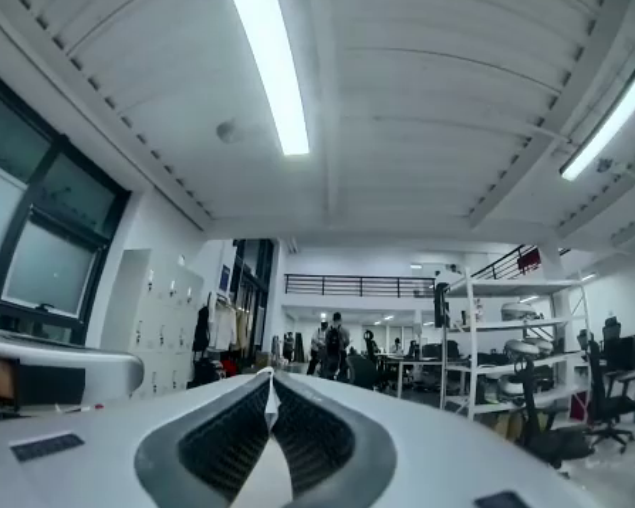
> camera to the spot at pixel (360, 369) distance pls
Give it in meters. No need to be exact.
1.0
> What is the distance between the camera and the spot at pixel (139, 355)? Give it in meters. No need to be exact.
1.2
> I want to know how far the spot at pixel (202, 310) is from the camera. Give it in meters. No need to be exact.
2.5
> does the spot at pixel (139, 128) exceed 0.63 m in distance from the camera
yes
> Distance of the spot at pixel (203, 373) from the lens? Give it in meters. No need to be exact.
2.4
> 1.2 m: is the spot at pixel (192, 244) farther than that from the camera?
yes
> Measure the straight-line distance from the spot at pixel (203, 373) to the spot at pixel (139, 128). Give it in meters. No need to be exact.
3.0
